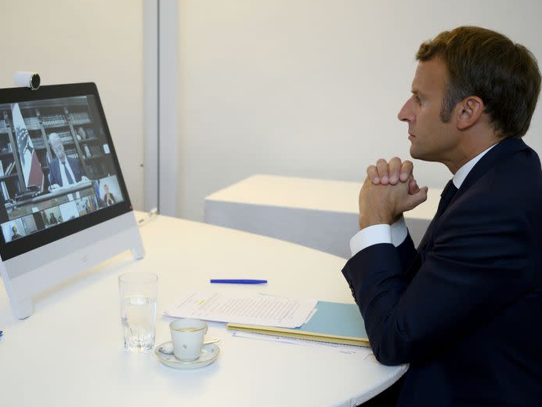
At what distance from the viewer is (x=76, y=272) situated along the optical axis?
145 centimetres

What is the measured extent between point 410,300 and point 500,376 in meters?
0.21

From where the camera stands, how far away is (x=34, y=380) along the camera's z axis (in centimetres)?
104

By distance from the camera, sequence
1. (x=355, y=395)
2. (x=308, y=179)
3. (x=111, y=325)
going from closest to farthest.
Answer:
(x=355, y=395)
(x=111, y=325)
(x=308, y=179)

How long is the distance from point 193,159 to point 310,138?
759mm

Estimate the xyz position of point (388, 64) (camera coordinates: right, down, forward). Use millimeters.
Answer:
(600, -706, 3319)

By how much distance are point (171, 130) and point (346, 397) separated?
293 centimetres

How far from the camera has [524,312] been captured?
3.84ft

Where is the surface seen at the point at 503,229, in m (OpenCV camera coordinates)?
(0.40, 0.04, 1.13)

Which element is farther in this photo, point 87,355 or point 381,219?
point 381,219

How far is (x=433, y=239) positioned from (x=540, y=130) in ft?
7.06

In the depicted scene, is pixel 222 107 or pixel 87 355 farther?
pixel 222 107

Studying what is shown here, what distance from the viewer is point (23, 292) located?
129 cm

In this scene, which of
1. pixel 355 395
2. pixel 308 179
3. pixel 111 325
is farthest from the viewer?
pixel 308 179

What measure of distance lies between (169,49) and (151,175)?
74 cm

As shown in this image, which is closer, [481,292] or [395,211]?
[481,292]

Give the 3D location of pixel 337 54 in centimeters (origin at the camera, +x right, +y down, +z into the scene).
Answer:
(35, -78, 341)

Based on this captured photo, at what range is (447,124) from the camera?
1.37 m

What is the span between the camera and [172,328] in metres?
1.12

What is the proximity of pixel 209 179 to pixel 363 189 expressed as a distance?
2465 millimetres

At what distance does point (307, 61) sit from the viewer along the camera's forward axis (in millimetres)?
3485

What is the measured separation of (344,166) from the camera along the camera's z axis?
3514 mm

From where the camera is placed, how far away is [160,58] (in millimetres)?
3730
